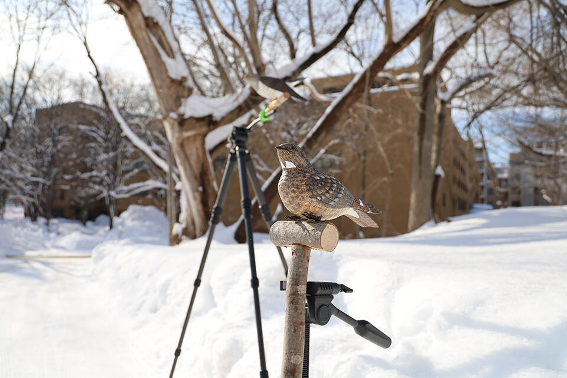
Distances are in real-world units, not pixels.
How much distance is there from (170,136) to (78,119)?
63.1 ft

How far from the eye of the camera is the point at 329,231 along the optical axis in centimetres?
119

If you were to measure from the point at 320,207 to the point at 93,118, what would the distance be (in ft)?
79.2

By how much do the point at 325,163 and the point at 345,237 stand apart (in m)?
7.74

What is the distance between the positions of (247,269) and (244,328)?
654mm

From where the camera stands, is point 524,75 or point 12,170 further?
point 12,170

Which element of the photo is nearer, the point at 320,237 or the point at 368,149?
the point at 320,237

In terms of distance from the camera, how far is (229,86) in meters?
7.73

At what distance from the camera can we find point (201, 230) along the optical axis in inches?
279

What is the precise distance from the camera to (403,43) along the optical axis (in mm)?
6094

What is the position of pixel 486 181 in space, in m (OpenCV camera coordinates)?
(28.49, -1.03, 52.09)

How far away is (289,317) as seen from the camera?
3.91 feet

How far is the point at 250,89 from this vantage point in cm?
662

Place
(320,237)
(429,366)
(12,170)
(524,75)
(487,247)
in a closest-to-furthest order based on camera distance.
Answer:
(320,237) → (429,366) → (487,247) → (524,75) → (12,170)

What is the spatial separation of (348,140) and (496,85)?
251 inches

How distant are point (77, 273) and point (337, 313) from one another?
7155 mm

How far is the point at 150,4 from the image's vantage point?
6.26 meters

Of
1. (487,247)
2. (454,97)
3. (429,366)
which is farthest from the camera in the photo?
(454,97)

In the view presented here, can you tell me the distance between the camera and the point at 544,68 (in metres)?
5.18

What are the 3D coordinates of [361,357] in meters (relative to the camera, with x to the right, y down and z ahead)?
(0.37, 0.80, 1.77)

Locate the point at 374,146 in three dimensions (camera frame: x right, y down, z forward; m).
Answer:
(3.31, -1.55, 13.48)

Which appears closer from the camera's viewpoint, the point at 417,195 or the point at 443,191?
the point at 417,195

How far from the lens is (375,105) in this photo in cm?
1644
